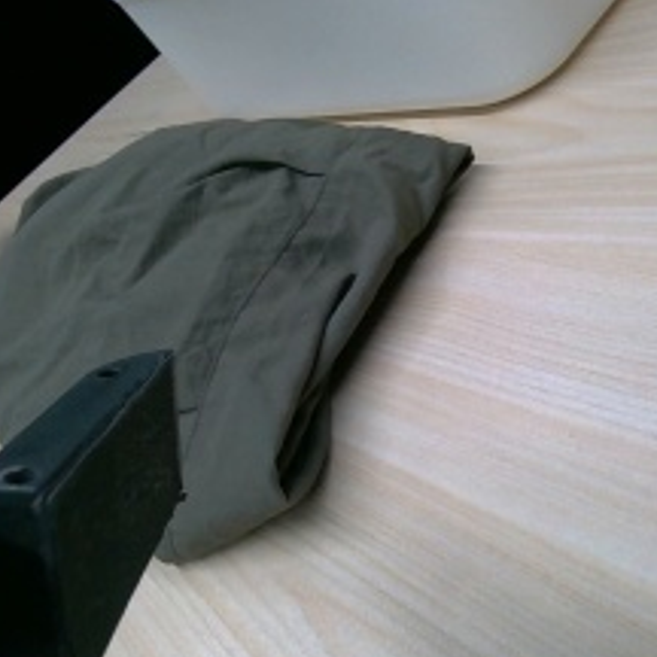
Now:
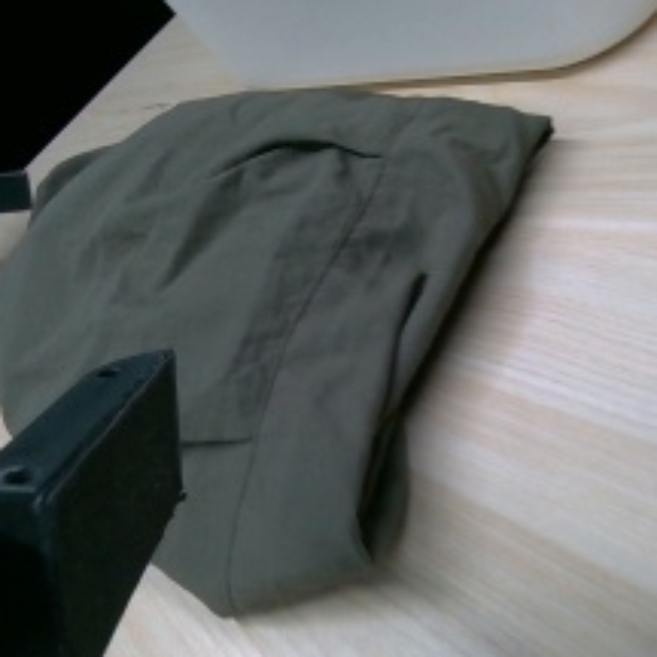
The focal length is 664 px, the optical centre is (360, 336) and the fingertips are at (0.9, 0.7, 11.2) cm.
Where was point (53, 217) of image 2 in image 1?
[36, 228]
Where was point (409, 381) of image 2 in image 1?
[332, 362]
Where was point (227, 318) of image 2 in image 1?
[181, 308]
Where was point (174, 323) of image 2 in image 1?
[136, 314]
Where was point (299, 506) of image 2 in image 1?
[230, 459]
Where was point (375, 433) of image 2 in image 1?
[299, 402]
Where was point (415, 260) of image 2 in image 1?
[347, 262]
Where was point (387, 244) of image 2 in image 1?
[324, 249]
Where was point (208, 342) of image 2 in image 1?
[164, 327]
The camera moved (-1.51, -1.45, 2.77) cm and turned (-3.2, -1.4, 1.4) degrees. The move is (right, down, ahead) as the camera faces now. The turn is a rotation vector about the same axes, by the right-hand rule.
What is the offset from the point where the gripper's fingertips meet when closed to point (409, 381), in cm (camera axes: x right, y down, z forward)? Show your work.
Same point in image 1: (332, 362)
Lens distortion: small
Corrected for the turn = (332, 362) rotated by (3.2, 1.4, -1.4) degrees = (348, 325)
Shift in x = 348 - 409 = -61 px
Pixels from centre = 348 - 360 = -12 px
Depth = (focal length * move right - pixels from centre * move ahead) / shift = (664 * (-1.51) - (-12) * 2.77) / (-61) = (-1002.64 - (-33.24)) / (-61) = -969.4 / (-61) = 15.9 cm
Right of the camera = (x - centre x) * depth / focal length = (409 - 360) * 15.9 / 664 = 1.2 cm
Down from the camera = (y - centre y) * depth / focal length = (381 - 336) * 15.9 / 664 = 1.1 cm
Offset = (right, down, depth) - fingertips = (1.2, 1.1, 15.9) - (0.9, 0.7, 11.2) = (0.3, 0.4, 4.7) cm
Between the fingers? no
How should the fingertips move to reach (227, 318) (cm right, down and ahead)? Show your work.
Same point in image 1: (181, 308)
Lens distortion: small
Corrected for the turn = (181, 308) rotated by (3.2, 1.4, -1.4) degrees = (197, 275)
Shift in y = 275 - 318 = -43 px
Pixels from centre = 275 - 336 = -61 px
Depth = (focal length * move down - pixels from centre * move ahead) / shift = (664 * (-1.45) - (-61) * 2.77) / (-43) = (-962.8 - (-168.97)) / (-43) = -793.83 / (-43) = 18.5 cm
Right of the camera = (x - centre x) * depth / focal length = (227 - 360) * 18.5 / 664 = -3.7 cm
Down from the camera = (y - centre y) * depth / focal length = (318 - 336) * 18.5 / 664 = -0.5 cm
Offset = (right, down, depth) - fingertips = (-3.7, -0.5, 18.5) - (0.9, 0.7, 11.2) = (-4.6, -1.2, 7.3) cm
Between the fingers? no
